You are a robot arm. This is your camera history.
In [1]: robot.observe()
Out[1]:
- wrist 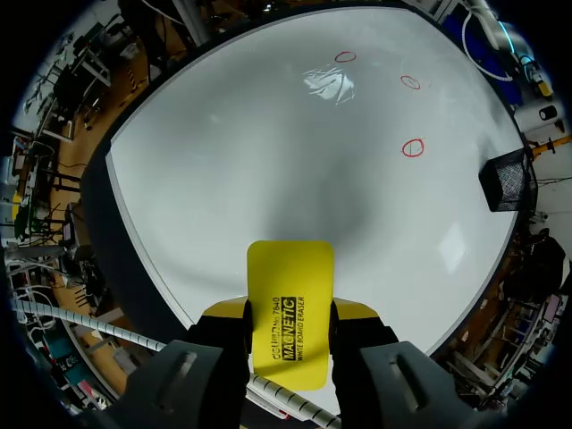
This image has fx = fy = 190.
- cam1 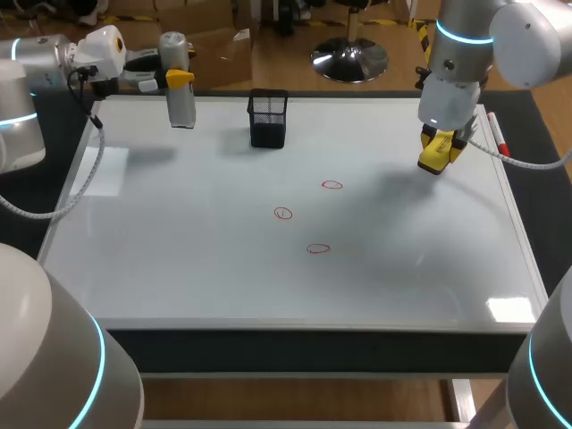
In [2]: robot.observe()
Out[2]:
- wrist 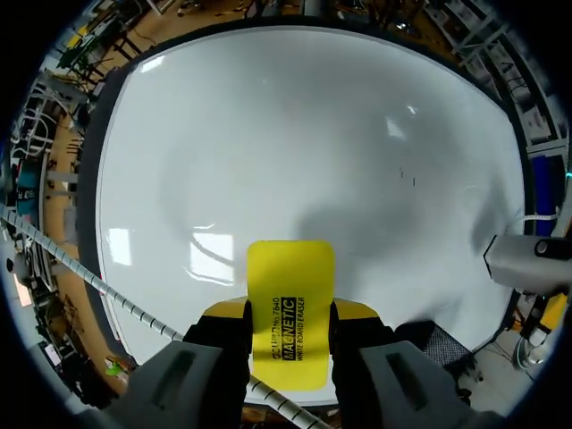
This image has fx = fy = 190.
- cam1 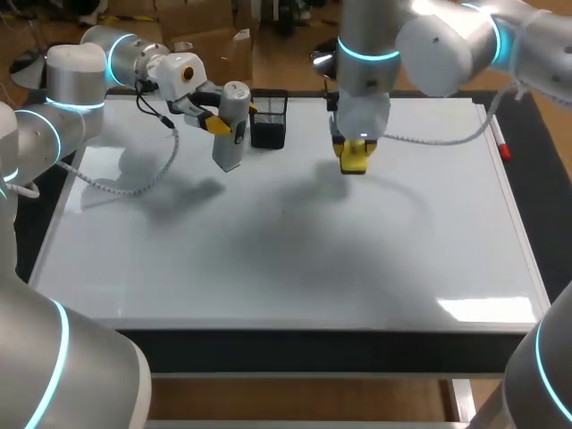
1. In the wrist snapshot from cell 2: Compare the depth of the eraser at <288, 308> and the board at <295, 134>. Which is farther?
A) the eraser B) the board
B)
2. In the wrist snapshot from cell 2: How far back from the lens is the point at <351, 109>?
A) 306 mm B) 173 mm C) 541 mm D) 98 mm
B)
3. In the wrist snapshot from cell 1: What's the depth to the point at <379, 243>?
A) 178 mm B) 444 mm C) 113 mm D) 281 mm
A)
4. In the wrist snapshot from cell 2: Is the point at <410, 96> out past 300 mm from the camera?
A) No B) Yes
A)
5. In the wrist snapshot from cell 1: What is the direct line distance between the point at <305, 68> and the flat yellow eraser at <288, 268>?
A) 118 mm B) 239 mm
B)
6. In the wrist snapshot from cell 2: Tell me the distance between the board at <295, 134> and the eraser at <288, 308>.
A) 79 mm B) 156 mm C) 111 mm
B)
